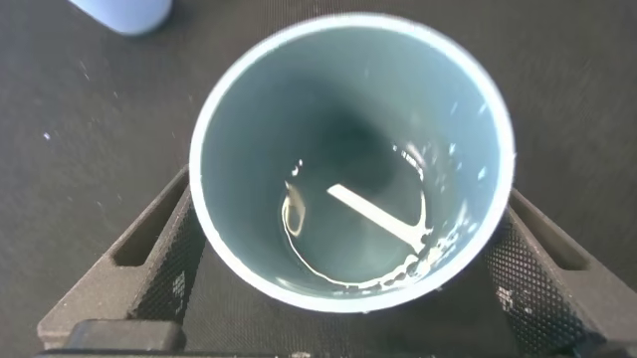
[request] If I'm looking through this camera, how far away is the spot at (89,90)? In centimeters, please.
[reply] Its depth is about 22.1 cm.
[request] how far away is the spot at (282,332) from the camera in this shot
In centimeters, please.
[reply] 15.5 cm.
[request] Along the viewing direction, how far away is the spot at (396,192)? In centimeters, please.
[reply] Close to 15.3 cm.
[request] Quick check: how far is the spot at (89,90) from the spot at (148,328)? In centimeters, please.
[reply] roughly 22.0 cm
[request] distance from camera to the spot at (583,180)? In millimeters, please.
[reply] The camera is 158 mm from the spot at (583,180).
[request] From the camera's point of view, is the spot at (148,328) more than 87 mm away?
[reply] No
